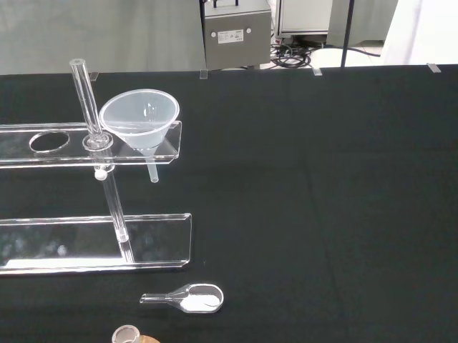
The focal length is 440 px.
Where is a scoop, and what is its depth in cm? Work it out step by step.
Position in the image: (197, 298)
Endpoints: (140, 298), (222, 298)
Size in pixels = 222 - 140 = 82 px
True size ≈ 10.8 cm
Depth = focal length · true size / size in pixels = 440 · 10.8 / 82 = 58.0 cm
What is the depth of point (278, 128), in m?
0.87
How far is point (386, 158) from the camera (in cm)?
79.2
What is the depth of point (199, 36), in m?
1.74
